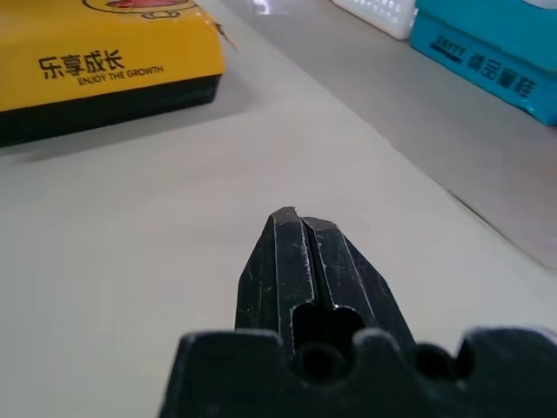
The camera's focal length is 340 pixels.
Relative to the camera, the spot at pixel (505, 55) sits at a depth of 310 mm.
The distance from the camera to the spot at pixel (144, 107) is 251 mm.
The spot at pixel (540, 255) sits 193 mm from the camera.
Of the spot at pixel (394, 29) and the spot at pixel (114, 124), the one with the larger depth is the spot at pixel (394, 29).
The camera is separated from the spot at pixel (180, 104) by 264 mm.
